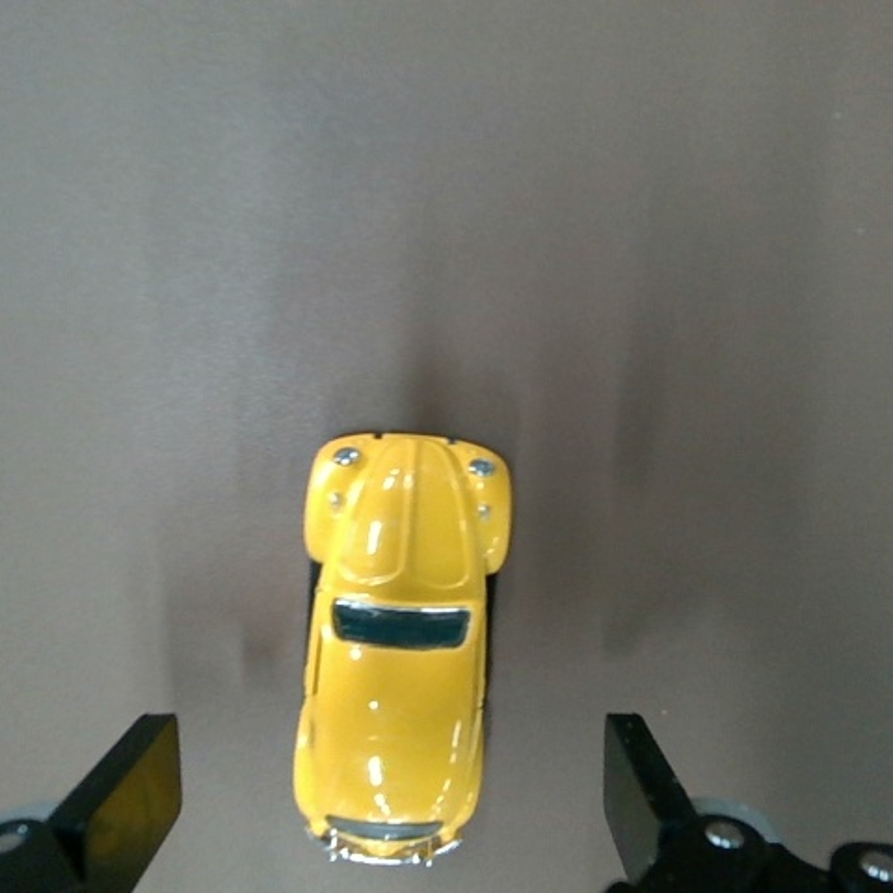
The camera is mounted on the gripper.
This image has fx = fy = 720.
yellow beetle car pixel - column 393, row 642
